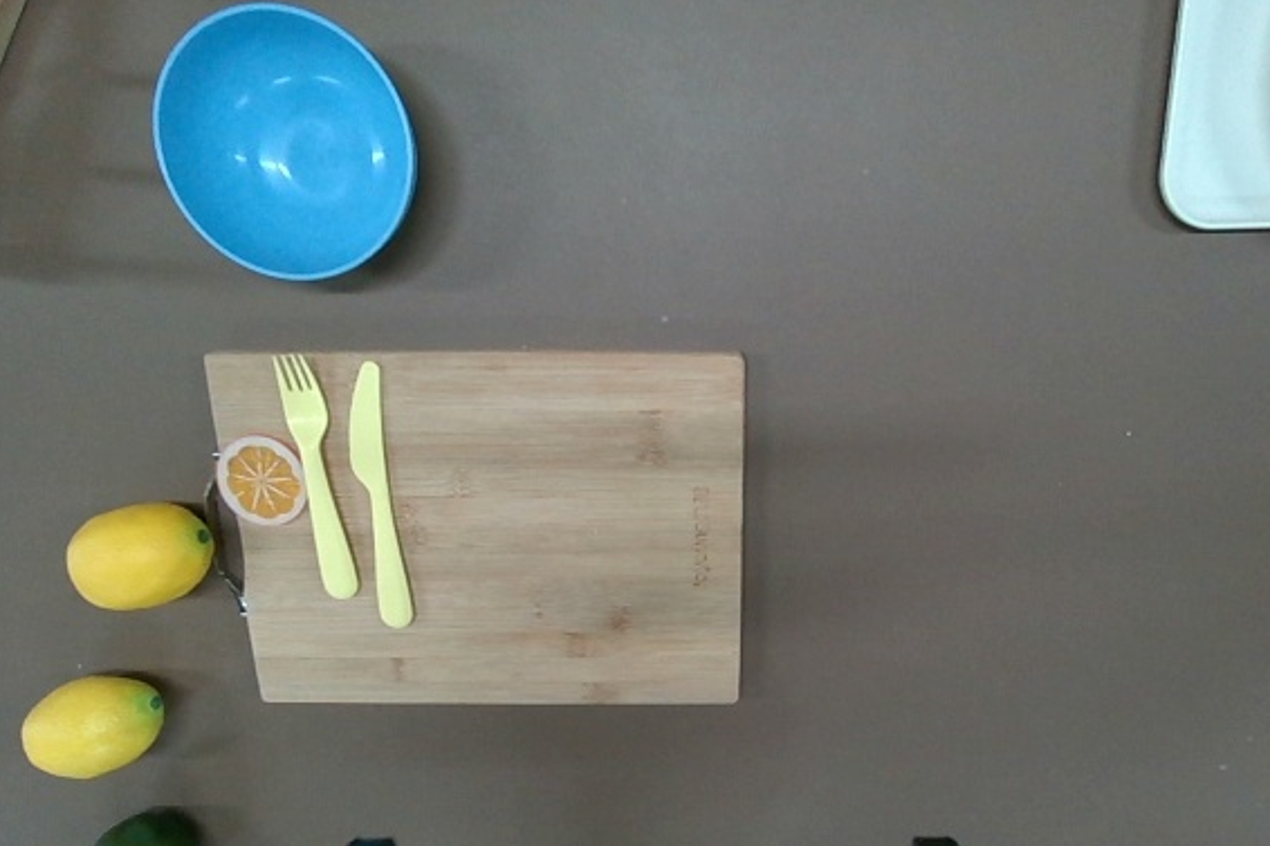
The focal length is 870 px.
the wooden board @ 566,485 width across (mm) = 322
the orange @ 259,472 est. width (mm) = 54
